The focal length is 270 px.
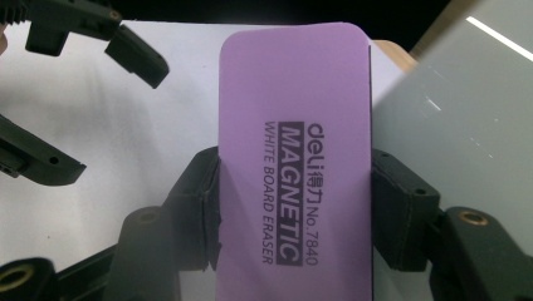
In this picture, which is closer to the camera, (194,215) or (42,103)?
(194,215)

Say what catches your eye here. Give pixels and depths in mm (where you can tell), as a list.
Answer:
- board [464,118]
- purple magnetic whiteboard eraser [296,155]: 78 mm

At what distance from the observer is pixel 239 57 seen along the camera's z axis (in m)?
0.083

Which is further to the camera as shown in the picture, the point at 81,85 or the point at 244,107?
the point at 81,85

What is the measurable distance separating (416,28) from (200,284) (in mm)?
1196

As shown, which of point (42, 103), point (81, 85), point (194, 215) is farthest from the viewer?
point (81, 85)

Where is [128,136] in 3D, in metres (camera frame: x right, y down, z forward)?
(-0.111, -0.011, 0.220)

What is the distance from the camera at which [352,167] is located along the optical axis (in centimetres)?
7.5

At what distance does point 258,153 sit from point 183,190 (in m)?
0.023

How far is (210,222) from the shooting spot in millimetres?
71

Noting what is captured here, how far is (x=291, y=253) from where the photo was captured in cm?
7.7

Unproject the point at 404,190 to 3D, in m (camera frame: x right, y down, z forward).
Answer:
(0.033, 0.010, 0.066)

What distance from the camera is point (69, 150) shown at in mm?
200

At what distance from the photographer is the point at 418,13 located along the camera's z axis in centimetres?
98.4

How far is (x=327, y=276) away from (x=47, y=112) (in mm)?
248

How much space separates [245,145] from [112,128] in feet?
0.604

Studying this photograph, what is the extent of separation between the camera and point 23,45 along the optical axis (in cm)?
26.0

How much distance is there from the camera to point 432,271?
65mm
